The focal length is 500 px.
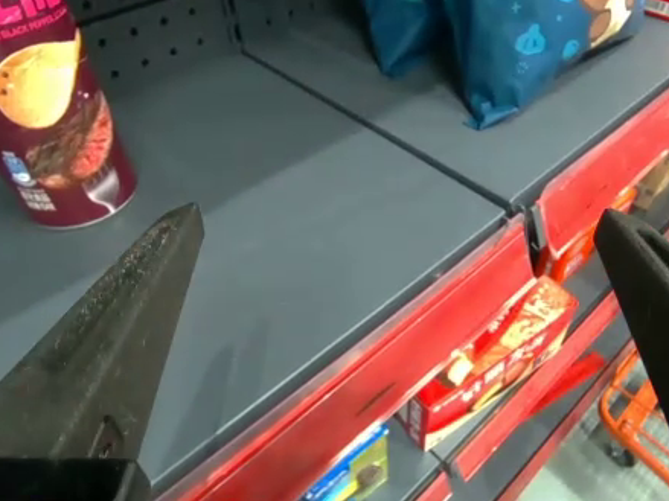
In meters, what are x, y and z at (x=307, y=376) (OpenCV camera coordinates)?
(-0.012, 0.052, 0.206)

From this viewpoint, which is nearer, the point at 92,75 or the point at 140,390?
the point at 140,390

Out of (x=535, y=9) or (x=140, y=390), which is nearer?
(x=140, y=390)

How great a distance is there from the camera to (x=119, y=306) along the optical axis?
3.55 inches

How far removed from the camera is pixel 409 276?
0.776ft

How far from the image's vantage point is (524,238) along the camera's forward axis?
0.270m

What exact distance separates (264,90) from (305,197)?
120 millimetres

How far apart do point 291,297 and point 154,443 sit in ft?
0.268

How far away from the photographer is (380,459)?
50.0cm

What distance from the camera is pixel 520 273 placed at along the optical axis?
27.5 cm

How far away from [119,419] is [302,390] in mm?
127

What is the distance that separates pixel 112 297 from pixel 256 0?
36.3 centimetres

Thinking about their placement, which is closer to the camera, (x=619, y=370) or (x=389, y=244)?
(x=389, y=244)

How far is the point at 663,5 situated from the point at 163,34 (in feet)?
1.332

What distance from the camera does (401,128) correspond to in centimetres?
32.2

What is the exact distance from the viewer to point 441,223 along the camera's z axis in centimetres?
26.0

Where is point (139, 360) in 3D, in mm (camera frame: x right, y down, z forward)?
(-35, 20, 91)

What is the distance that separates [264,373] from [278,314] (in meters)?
0.030

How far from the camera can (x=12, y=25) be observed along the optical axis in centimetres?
21.0

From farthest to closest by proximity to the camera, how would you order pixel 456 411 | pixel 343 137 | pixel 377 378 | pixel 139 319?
pixel 456 411 → pixel 343 137 → pixel 377 378 → pixel 139 319

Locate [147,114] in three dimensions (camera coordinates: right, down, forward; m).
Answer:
(-0.127, -0.091, 0.343)

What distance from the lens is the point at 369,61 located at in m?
0.384

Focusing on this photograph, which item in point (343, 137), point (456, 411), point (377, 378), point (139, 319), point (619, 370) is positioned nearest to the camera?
point (139, 319)
